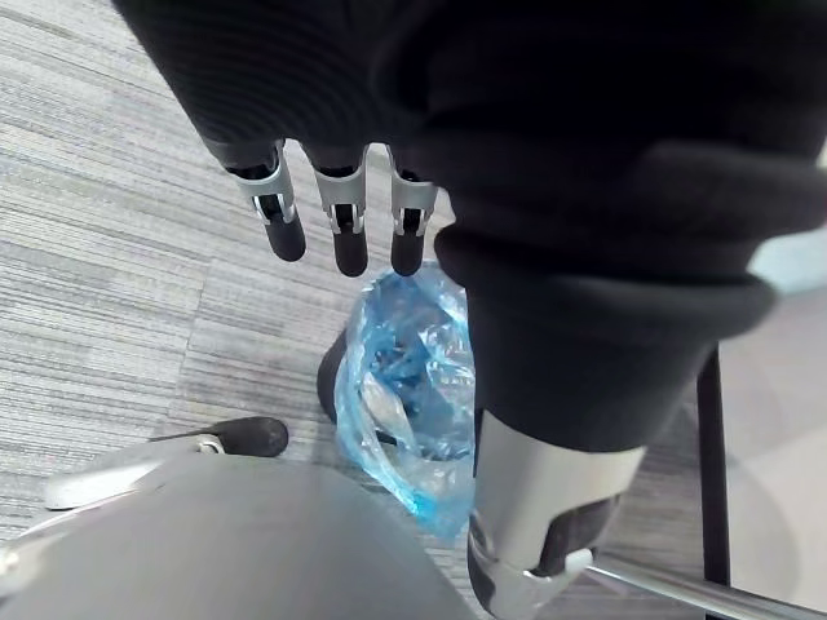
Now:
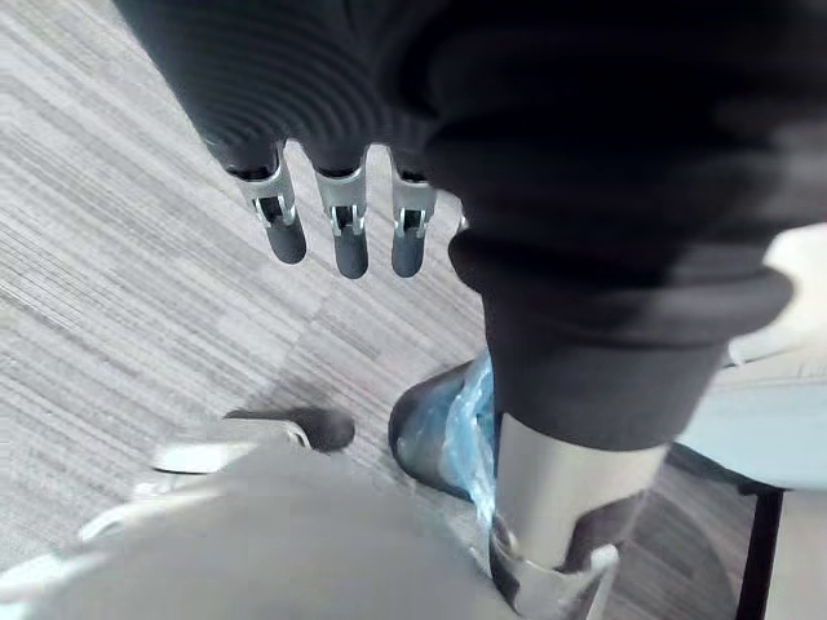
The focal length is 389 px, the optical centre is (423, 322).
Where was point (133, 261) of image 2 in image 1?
out of view
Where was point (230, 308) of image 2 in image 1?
[95, 339]
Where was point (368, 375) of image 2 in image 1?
[280, 352]
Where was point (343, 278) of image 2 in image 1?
[211, 263]
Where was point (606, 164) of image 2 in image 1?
on the gripper
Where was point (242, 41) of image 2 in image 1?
on the gripper
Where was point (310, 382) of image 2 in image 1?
[218, 384]
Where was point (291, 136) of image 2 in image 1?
on the gripper
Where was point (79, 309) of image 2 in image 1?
out of view
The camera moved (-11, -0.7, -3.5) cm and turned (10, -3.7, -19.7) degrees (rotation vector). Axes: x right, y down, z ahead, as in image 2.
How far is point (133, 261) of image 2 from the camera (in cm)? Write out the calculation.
Match in image 1: out of view, so can't triangulate
Depth by eye ≈ 52.1 cm
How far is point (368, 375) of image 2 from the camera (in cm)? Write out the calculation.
Match in image 1: (280, 352)
Lens distortion: small
With the camera's turn undone = (280, 352) rotated by (-10, 3.7, 19.7) degrees = (292, 373)
Parallax in x = 292 − 368 = -76 px
Pixels from centre = 292 − 423 = -131 px
Depth = (focal length × move right − pixels from centre × move ahead) ÷ parallax = (389 × (-11) − (-131) × (-3.5)) ÷ (-76) = (-4279 − 458.5) ÷ (-76) = -4737.5 ÷ (-76) = 62.3 cm
